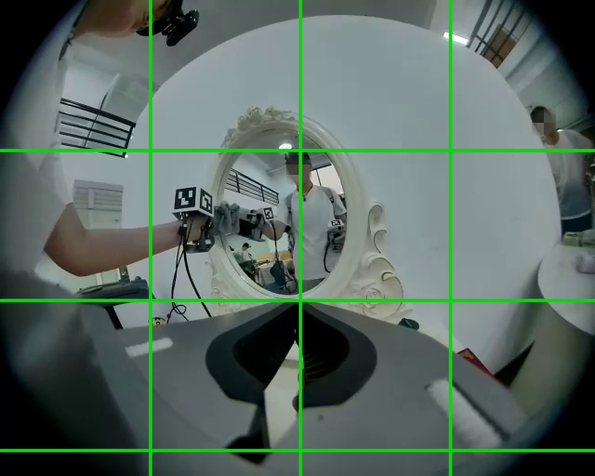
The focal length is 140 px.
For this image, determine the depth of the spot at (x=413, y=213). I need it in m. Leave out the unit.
0.300
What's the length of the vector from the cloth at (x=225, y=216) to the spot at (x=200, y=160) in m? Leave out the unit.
0.306
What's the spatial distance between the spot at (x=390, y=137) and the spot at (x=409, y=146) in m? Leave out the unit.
0.061
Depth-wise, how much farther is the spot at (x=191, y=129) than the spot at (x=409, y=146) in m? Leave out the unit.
0.225
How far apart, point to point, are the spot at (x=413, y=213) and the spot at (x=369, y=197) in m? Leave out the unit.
0.125
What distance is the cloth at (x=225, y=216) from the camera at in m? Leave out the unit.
0.440
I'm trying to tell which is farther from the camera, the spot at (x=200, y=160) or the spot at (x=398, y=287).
spot at (x=200, y=160)
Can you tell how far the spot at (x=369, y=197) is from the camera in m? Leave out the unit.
0.326
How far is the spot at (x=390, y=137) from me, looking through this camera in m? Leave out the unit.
0.302
